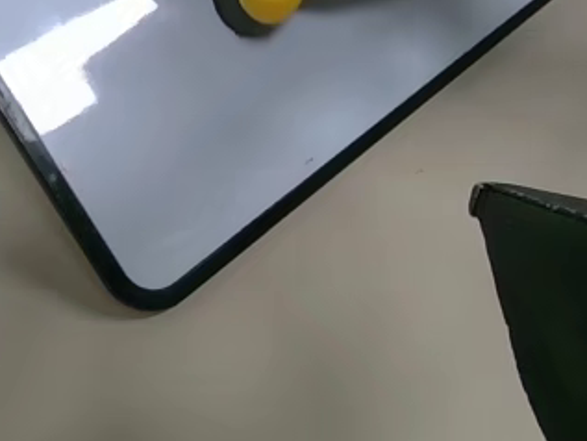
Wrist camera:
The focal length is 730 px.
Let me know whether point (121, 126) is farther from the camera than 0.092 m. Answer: Yes
